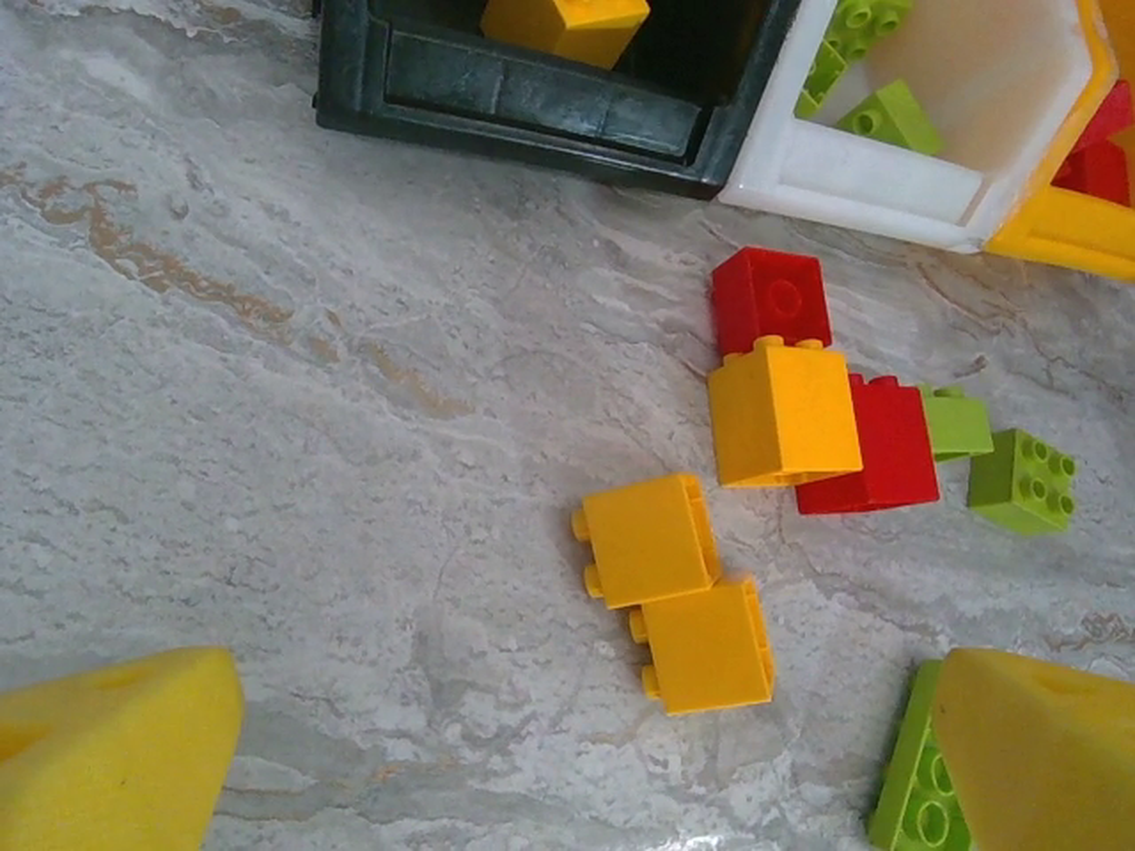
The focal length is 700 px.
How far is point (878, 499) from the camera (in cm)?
21.3
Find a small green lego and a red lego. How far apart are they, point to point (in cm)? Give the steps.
Small green lego: at (1018, 483), depth ≈ 25.9 cm
Red lego: at (896, 477), depth ≈ 21.8 cm
Difference across the image ≈ 6.6 cm
Depth difference = 25.9 - 21.8 = 4.1 cm
Total distance = √(difference across the image² + depth difference²) = √(6.6² + 4.1²) = 7.8 cm
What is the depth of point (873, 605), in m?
0.242
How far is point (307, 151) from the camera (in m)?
0.197
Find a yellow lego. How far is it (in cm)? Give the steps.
Location: (782, 412)
Opposite edges: (713, 420), (850, 401)
Apparent span = √((850 - 713)² + (420 - 401)²) = 138 px
Physical span ≈ 4.2 cm
Depth = focal length × physical span / apparent span = 700 × 4.2 / 138 = 21.3 cm
